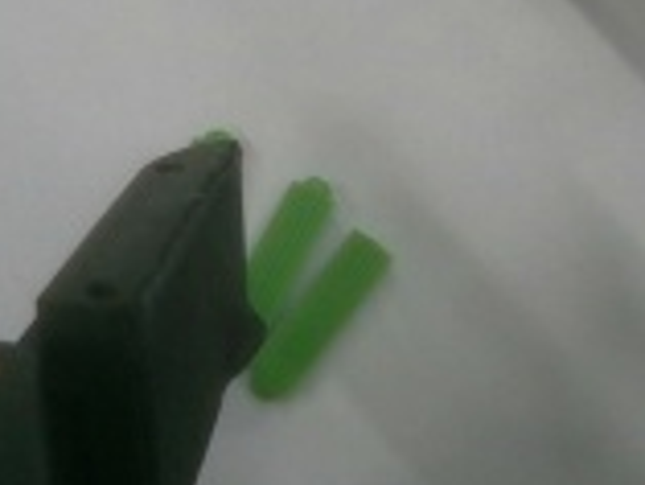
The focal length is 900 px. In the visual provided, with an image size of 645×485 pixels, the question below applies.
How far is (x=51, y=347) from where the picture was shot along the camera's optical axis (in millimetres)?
68

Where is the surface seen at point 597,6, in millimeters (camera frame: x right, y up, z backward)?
(42, 36, -129)

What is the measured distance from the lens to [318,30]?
0.435 ft

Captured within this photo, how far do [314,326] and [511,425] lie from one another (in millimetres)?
30

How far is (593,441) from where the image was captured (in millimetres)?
121

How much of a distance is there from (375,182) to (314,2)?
0.03 m

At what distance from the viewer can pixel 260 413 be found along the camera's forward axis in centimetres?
12.6

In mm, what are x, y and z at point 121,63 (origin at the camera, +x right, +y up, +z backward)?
(-30, 27, -135)

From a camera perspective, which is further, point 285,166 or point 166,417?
point 285,166

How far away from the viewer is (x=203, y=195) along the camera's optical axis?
0.275ft

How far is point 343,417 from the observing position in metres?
0.12

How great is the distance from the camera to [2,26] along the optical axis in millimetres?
137

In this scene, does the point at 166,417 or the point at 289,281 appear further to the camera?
the point at 289,281

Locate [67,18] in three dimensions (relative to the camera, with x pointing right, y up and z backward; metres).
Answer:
(-0.038, 0.034, -0.136)

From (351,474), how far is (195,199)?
0.06 m

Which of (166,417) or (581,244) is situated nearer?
(166,417)

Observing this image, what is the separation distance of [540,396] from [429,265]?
0.02 m

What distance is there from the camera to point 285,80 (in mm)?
132

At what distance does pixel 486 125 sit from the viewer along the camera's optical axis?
5.06 inches

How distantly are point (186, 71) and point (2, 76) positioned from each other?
1.09 inches
